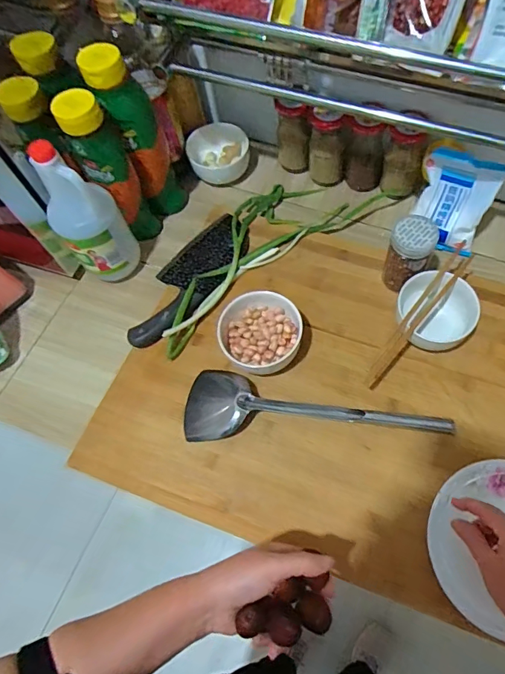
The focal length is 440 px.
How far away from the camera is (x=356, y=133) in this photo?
64.2 cm

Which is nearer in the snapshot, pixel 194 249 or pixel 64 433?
pixel 194 249

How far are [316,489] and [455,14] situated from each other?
52.9cm

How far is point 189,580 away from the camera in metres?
0.369

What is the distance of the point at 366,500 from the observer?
0.496 m

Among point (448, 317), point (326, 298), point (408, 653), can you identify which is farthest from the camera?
point (408, 653)

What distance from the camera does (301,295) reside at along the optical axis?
63.9 centimetres

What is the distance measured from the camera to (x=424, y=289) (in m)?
0.544

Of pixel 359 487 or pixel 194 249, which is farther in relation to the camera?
pixel 194 249

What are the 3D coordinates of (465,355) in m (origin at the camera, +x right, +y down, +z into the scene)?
(0.284, 0.025, 0.546)

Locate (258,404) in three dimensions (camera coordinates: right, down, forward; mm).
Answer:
(10, 84, 539)

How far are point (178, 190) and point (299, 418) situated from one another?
43.2 centimetres

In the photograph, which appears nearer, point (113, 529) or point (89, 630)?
point (89, 630)

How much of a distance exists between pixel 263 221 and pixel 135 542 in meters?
0.967

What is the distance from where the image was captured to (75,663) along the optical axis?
1.069 feet

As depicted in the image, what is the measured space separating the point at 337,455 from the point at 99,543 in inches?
36.64

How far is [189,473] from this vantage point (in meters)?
0.542

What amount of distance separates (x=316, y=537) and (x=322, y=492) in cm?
4.9

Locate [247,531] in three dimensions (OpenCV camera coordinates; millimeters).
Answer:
(-3, 222, 495)

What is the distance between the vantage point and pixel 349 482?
1.662 feet

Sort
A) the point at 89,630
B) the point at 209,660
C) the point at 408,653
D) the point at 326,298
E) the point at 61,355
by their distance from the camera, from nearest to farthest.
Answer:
the point at 89,630, the point at 326,298, the point at 61,355, the point at 408,653, the point at 209,660

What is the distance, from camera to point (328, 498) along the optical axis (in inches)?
19.71

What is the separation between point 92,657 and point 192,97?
0.747 m
